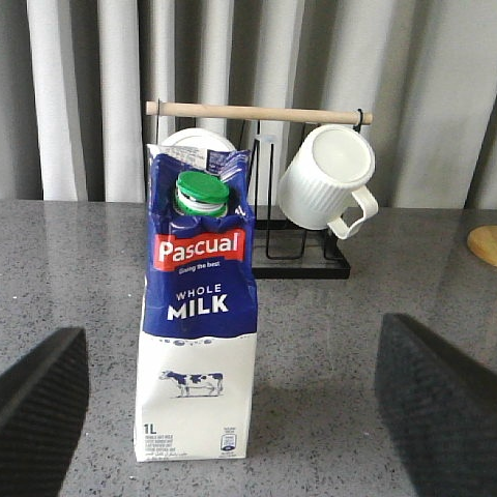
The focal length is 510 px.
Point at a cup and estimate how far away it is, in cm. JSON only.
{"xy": [329, 171], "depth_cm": 49.9}
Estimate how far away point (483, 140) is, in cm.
75.0
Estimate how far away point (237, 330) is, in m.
0.30
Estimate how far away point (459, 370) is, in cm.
8.8
